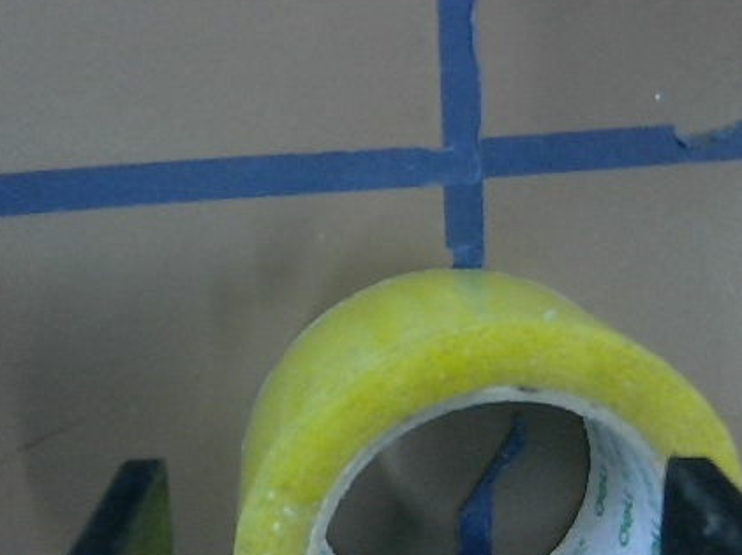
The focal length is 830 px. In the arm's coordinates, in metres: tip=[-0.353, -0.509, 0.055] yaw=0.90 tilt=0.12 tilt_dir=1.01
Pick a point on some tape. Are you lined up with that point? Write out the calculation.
Tape: at (423, 346)
Spot straight below the gripper: (379, 394)
Gap right in the picture: about 0.003 m
Gap up in the picture: about 0.025 m
Picture right, in the arm's axes = (cos(yaw), sin(yaw)) = (cos(0.90), sin(0.90)) = (0.622, 0.783)
Picture up, in the arm's axes = (-sin(yaw), cos(yaw)) = (-0.783, 0.622)
Move = gap right * picture right + gap up * picture up = 0.003 * (0.622, 0.783) + 0.025 * (-0.783, 0.622) = (-0.018, 0.018) m
New position = tip + move = (-0.353, -0.509) + (-0.018, 0.018) = (-0.371, -0.491) m
Distance to move = sqrt((-0.018)^2 + 0.018^2) = 0.025 m
Lined up (within 0.02 m)? 0.025 >= 0.02, so no
